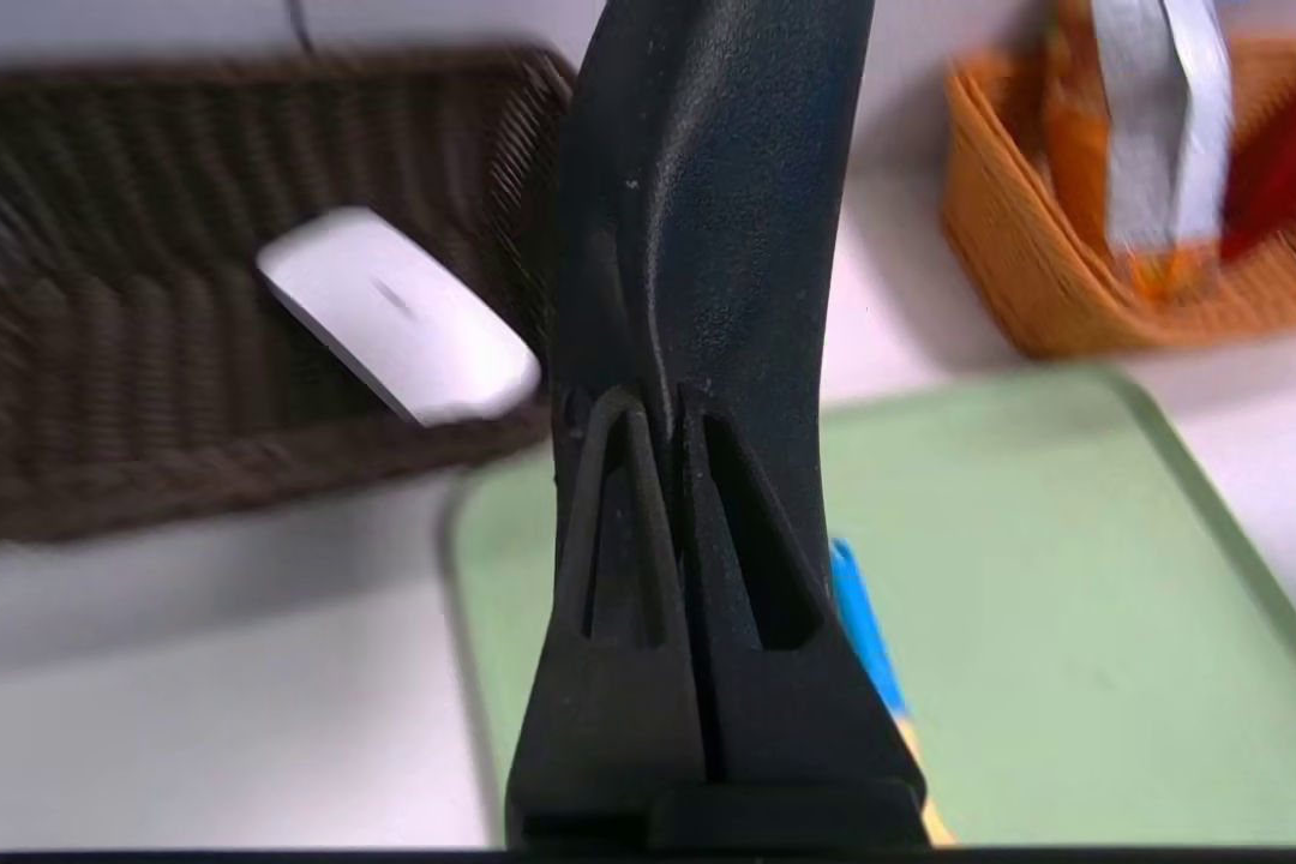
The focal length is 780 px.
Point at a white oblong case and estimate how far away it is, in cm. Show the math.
Position in the image: (394, 317)
Endpoints: (351, 370), (447, 268)
Size in pixels = sqrt((447 - 351)^2 + (370 - 268)^2) = 140 px
Physical size ≈ 6.4 cm
Depth = focal length * physical size / size in pixels = 780 * 6.4 / 140 = 35.7 cm
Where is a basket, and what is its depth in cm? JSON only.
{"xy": [71, 301], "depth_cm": 36.1}
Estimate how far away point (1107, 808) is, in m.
0.315
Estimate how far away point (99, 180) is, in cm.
33.3
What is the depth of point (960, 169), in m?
0.428
